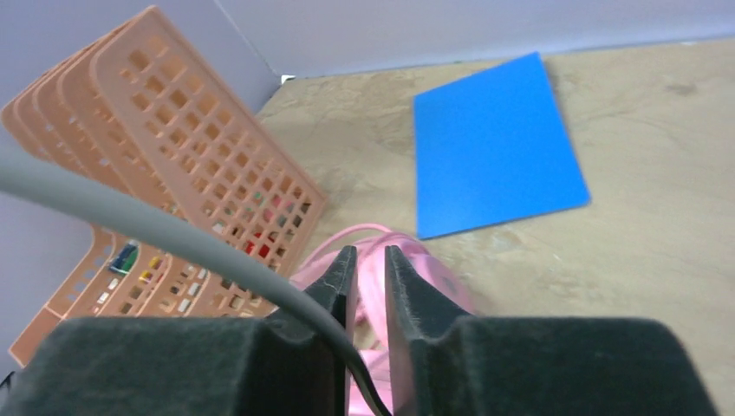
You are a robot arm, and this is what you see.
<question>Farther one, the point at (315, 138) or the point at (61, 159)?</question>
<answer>the point at (315, 138)</answer>
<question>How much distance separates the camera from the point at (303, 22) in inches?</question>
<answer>roughly 27 inches</answer>
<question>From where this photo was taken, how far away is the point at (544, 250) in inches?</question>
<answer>roughly 12 inches</answer>
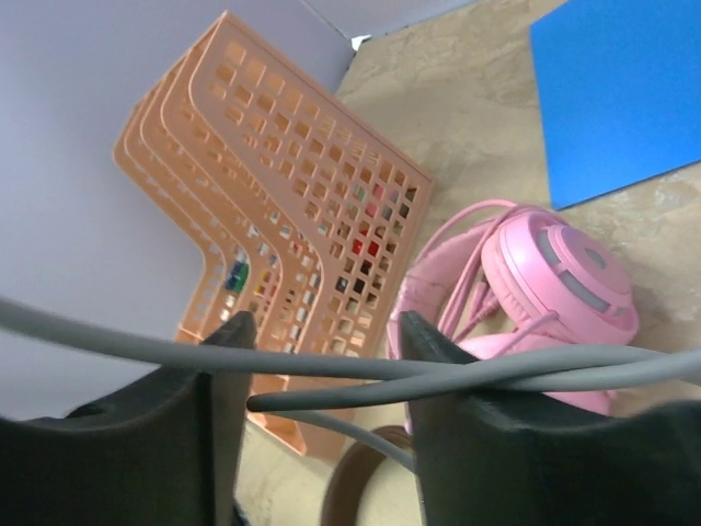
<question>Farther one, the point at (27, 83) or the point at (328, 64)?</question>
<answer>the point at (328, 64)</answer>
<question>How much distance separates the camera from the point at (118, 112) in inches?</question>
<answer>roughly 29 inches</answer>
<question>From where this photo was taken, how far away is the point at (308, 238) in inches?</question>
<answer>roughly 17 inches</answer>
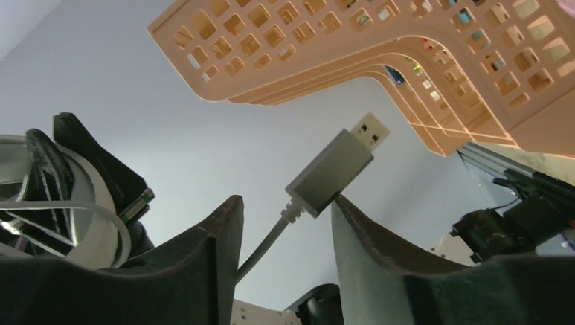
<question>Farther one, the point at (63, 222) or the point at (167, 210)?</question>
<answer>the point at (167, 210)</answer>
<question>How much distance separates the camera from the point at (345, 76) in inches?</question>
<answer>roughly 21 inches</answer>
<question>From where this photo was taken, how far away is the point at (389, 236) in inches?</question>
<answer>roughly 4 inches</answer>
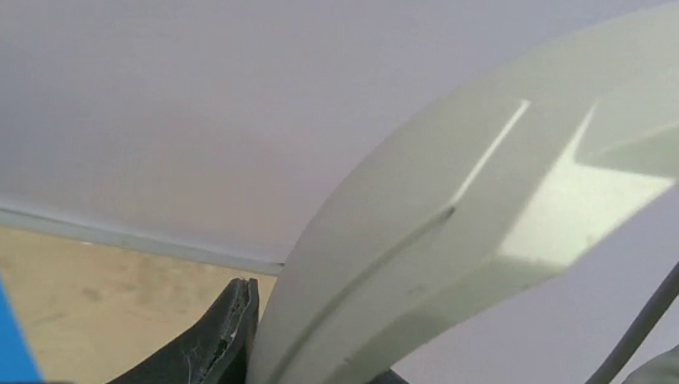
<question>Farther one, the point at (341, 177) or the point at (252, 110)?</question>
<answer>the point at (341, 177)</answer>
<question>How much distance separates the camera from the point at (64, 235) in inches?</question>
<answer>roughly 25 inches</answer>
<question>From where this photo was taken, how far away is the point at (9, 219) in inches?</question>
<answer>roughly 23 inches</answer>
